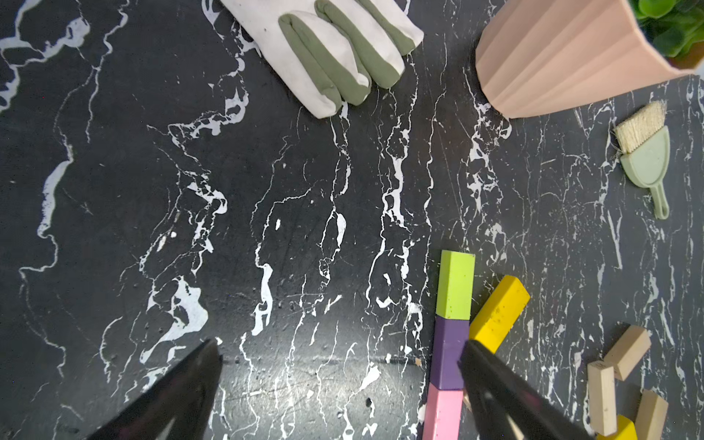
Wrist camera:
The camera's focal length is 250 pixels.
<question>How would you describe where the glove is, relative to the fingers, on all three gripper axes?</question>
<answer>12mm left, 115mm up and 189mm forward.</answer>
<question>What's the forward offset of the tan block @ 629,349 from the fingertips along the tool axis?</question>
<answer>Around 149mm.</answer>
<question>How far in front of the tool tip does the purple block @ 451,338 sit along the approach axis, ignoring sideways offset?</question>
<answer>Around 97mm.</answer>
<question>Relative to my gripper, is the purple block @ 451,338 on the left or the right?</question>
<answer>Right.</answer>
